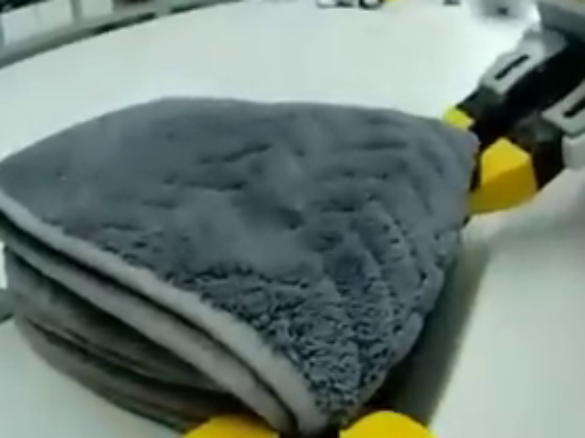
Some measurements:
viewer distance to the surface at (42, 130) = 0.40 meters
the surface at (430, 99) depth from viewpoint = 0.40 meters
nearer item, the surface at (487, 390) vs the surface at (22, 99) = the surface at (487, 390)
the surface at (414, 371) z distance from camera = 0.15 meters
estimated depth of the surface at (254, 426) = 0.10 meters
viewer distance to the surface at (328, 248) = 0.12 meters
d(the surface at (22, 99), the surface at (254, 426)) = 0.61 meters
